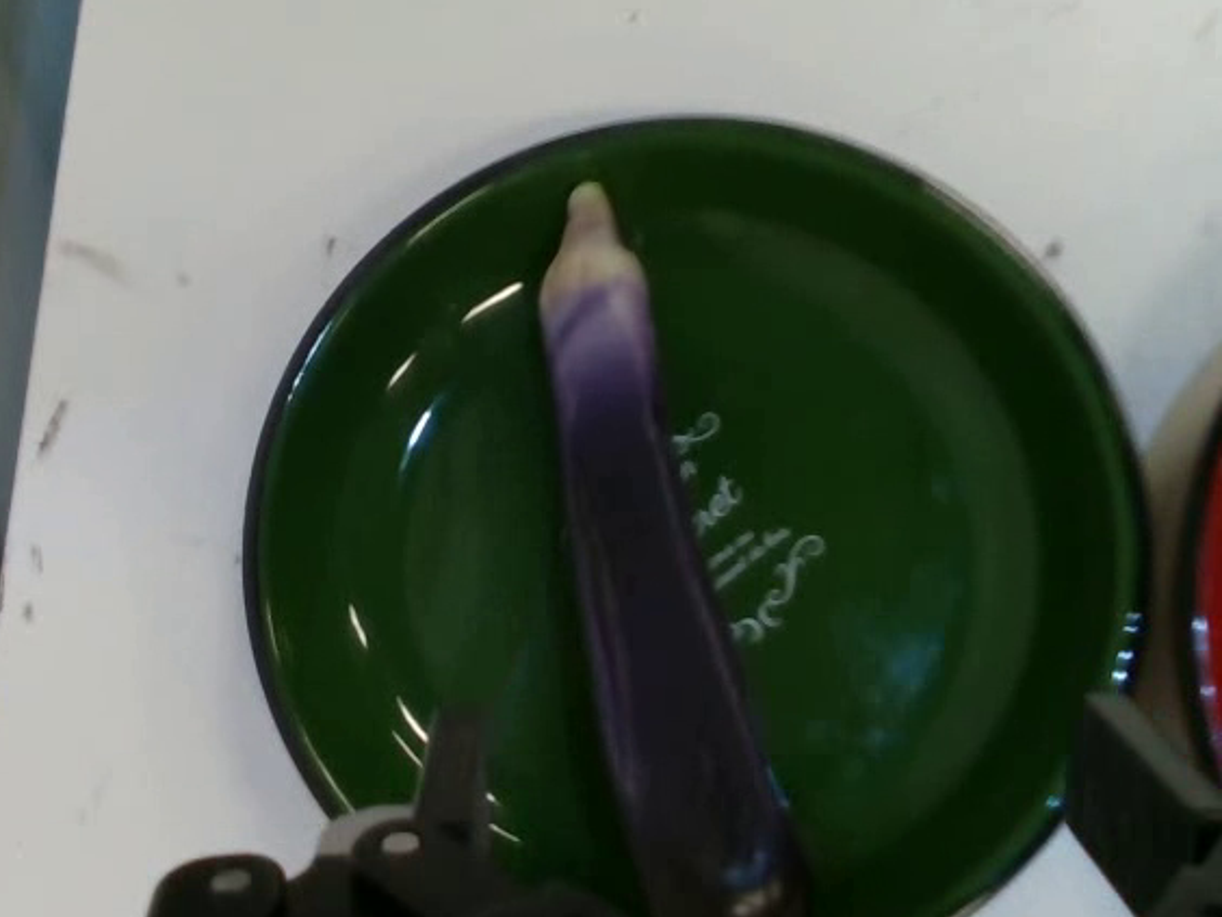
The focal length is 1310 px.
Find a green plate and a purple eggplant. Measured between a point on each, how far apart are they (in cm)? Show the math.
Green plate: at (906, 456), depth ≈ 34.8 cm
Purple eggplant: at (718, 859), depth ≈ 29.3 cm
Offset across the image ≈ 10.9 cm
Depth offset = 34.8 − 29.3 = 5.5 cm
Straight-line distance = √(offset across the image² + depth offset²) = √(10.9² + 5.5²) = 12.2 cm
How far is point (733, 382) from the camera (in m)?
0.362
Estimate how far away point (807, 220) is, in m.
0.355
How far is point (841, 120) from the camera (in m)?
0.376
